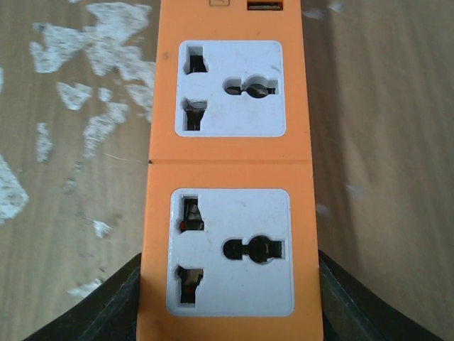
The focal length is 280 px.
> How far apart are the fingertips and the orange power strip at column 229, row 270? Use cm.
Roughly 2.1 cm.
